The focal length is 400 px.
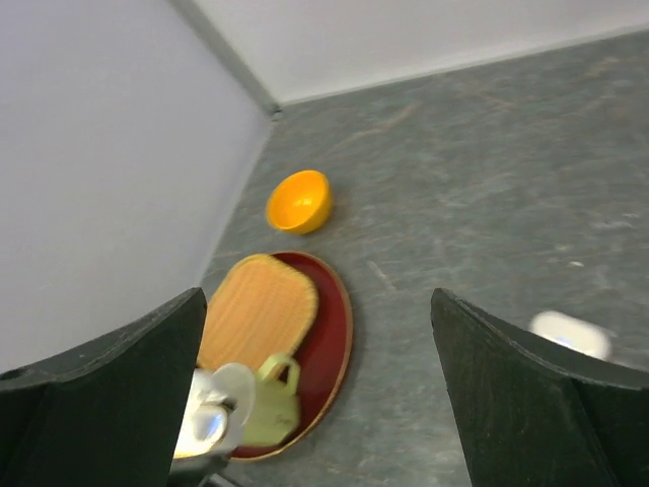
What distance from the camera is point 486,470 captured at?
10.1 cm

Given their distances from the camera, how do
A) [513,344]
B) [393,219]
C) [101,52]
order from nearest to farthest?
[513,344]
[393,219]
[101,52]

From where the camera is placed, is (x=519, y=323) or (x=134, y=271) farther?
(x=134, y=271)

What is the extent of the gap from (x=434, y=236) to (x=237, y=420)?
0.39 m

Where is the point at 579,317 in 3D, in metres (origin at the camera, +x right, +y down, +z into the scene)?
(0.263, 0.074, 0.401)

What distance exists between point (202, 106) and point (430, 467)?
760mm

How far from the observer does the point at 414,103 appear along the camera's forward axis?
0.68 metres

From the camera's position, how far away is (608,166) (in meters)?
0.46

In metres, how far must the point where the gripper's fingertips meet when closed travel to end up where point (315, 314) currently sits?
0.43

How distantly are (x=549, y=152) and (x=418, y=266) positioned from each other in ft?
0.73

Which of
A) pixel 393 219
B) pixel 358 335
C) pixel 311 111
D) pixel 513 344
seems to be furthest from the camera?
pixel 311 111

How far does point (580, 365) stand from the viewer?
0.08 m

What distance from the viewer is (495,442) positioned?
96mm

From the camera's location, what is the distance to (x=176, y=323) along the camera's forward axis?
0.12 m

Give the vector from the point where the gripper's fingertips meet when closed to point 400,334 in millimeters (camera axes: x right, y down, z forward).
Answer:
(98, 91, 345)

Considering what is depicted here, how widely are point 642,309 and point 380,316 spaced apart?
27.4 cm

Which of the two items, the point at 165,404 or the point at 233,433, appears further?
the point at 233,433

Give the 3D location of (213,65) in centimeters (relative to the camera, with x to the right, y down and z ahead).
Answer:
(-23.3, -38.1, 84.1)

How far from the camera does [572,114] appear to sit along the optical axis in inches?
20.33

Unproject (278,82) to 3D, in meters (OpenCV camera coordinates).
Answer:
(-0.101, -0.369, 0.902)

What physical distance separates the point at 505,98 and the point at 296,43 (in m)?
0.42

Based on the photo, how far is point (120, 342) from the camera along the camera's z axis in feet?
0.31

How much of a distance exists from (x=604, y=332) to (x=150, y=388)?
42.5 centimetres

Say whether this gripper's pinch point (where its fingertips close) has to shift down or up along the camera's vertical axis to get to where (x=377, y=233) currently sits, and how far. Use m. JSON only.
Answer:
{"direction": "up", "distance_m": 0.036}

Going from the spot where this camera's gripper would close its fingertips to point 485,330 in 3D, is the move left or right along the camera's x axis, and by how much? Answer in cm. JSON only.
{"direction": "right", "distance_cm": 4.4}

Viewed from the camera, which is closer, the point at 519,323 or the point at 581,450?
the point at 581,450

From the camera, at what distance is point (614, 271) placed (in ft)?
1.33
